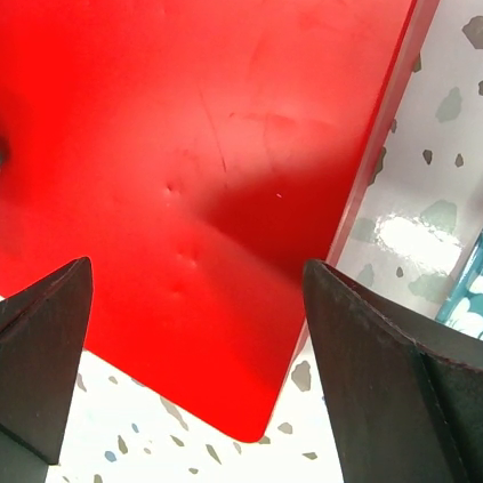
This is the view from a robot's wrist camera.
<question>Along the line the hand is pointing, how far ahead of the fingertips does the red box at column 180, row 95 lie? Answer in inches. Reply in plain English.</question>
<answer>Still 2.2 inches.</answer>
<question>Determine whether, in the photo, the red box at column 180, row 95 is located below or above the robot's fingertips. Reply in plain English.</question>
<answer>In the photo, the red box at column 180, row 95 is above the robot's fingertips.</answer>
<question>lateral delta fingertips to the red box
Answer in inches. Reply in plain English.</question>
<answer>Maybe 0.2 inches to the left.</answer>
